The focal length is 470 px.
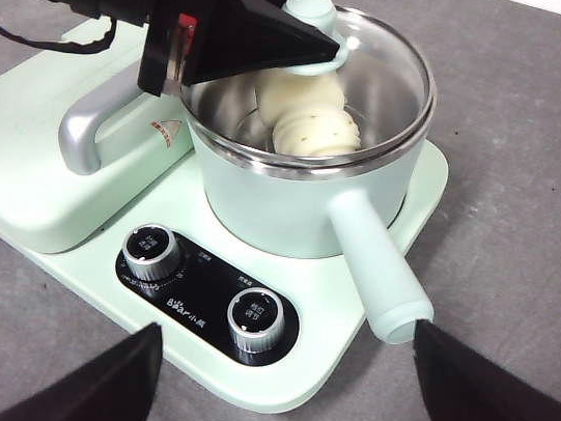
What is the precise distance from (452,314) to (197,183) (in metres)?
0.21

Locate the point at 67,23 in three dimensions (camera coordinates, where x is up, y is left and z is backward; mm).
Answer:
(236, 268, -604)

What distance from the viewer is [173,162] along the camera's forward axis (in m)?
0.36

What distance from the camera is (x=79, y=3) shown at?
25.4 cm

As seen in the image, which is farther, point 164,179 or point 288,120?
point 164,179

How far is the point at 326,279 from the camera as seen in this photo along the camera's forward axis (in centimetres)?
30.2

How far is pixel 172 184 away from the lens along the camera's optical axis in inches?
14.00

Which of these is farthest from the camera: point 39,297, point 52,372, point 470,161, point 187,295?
point 470,161

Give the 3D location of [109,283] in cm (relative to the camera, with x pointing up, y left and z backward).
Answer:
(-4.7, 11.0, -30.1)

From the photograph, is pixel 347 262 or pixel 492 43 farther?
pixel 492 43

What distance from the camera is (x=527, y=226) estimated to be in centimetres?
39.5

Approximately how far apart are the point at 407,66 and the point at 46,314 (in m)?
0.31

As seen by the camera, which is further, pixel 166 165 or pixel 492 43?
pixel 492 43

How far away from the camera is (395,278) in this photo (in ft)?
0.75

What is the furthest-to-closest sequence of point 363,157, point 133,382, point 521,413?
1. point 363,157
2. point 133,382
3. point 521,413

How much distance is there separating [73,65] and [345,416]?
34.8 cm

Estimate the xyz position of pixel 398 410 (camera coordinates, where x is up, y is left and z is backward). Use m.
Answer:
(-0.130, -0.077, -0.302)

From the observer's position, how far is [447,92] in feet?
1.68

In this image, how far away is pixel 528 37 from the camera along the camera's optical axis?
57.6cm

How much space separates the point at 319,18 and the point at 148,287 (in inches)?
7.51

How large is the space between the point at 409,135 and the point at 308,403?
0.600ft

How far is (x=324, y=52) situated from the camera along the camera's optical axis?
0.862 ft

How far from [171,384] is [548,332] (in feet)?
0.88
